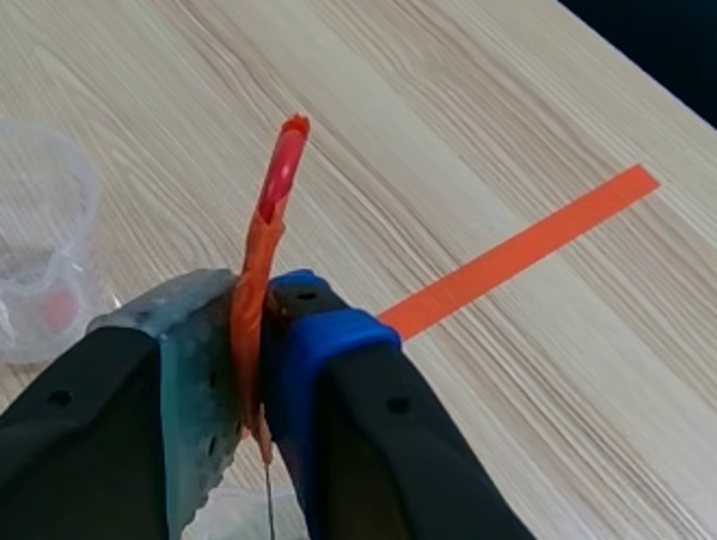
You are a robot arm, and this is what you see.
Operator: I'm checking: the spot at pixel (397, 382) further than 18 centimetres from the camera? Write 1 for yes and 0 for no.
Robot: 0
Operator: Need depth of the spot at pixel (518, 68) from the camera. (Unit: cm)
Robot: 55.2 centimetres
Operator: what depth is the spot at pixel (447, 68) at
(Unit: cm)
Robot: 54.8 centimetres
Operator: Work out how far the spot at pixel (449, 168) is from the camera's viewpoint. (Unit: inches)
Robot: 19.8 inches
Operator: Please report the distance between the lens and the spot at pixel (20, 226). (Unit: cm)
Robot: 45.4 centimetres
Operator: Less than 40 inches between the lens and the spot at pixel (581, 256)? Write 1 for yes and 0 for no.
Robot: 1
